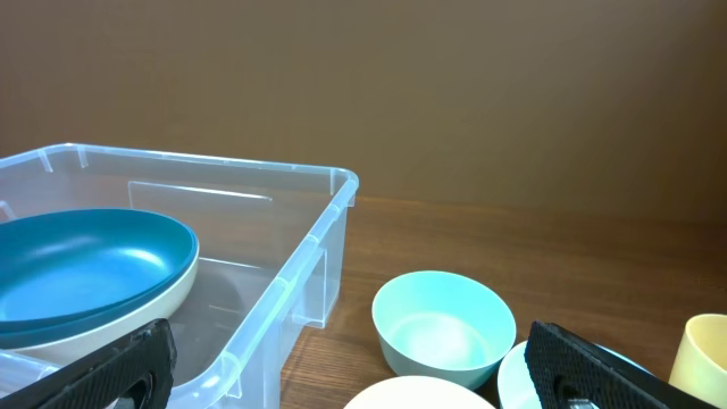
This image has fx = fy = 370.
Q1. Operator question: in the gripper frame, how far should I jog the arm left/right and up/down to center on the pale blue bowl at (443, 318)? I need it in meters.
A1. 0.081 meters to the right, 0.185 meters down

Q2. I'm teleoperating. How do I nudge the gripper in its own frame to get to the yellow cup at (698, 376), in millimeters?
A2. 216 millimeters to the right, 127 millimeters down, 97 millimeters forward

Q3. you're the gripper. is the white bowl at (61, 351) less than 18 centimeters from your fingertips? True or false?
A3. false

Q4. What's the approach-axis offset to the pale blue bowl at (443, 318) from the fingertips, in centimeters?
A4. ~21.4 centimeters

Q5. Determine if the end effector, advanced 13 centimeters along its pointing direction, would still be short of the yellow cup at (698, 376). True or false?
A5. false

